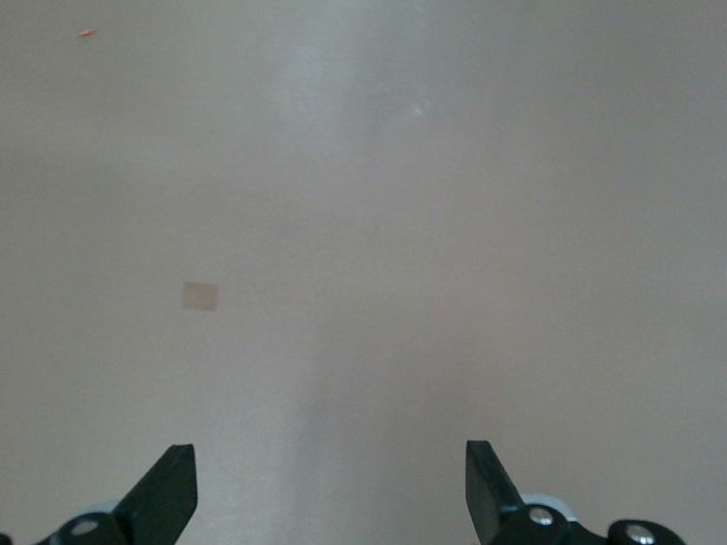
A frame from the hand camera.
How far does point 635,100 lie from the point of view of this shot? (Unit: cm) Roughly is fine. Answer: 40cm
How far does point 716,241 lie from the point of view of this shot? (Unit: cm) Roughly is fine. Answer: 41cm
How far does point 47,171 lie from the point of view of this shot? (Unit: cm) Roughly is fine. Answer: 38cm
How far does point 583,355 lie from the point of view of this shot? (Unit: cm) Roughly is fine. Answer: 42cm
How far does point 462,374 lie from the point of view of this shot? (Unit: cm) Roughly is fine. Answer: 41cm
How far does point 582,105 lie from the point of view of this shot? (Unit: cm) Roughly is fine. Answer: 39cm
